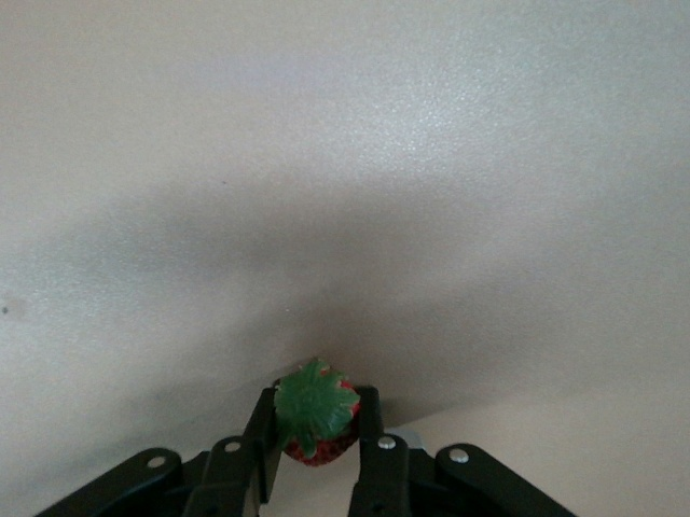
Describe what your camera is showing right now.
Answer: A strawberry with a green leafy top sits between two black gripper fingers, above a plain pale surface with soft shadows.
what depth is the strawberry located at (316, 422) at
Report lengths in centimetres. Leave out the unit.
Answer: 13.3
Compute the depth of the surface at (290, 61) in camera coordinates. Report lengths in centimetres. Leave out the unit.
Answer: 13.7
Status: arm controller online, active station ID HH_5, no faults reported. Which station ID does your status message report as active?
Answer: The active station ID is HH_5.
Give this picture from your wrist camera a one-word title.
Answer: Strawberry
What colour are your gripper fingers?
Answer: Black
